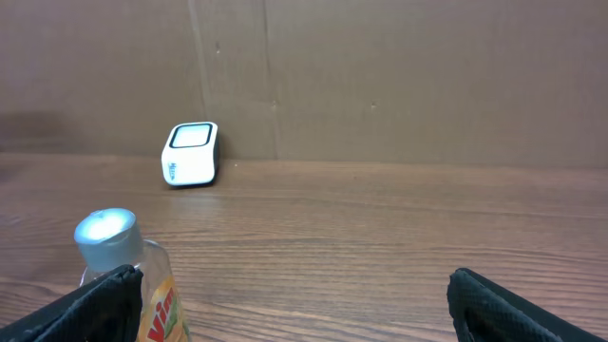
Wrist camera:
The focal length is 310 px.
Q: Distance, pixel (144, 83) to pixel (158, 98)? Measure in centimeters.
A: Straight line: 3.9cm.
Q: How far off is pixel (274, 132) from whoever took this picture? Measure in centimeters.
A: It's roughly 63.8cm from the lens.
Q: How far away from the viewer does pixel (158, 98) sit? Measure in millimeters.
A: 651mm.
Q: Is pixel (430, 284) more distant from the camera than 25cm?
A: Yep
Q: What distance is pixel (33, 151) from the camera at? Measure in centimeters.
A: 77.1cm, roughly.
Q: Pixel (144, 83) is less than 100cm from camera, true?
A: Yep
